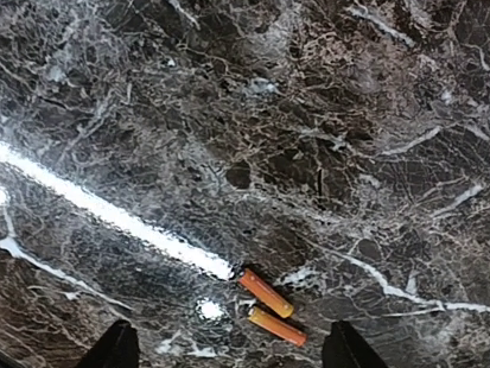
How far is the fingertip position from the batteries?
16.8 cm
